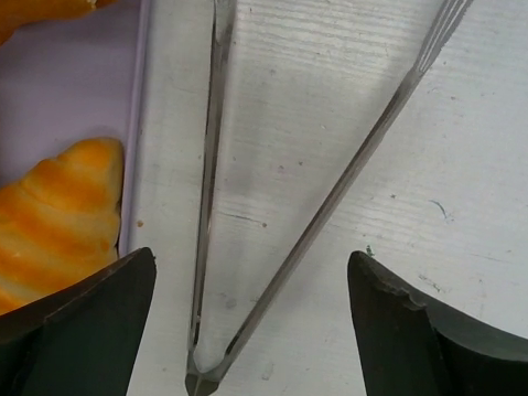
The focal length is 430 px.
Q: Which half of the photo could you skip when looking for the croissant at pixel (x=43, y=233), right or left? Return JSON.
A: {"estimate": "right"}
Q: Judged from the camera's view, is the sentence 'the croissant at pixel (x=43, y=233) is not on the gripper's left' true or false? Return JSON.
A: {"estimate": "false"}
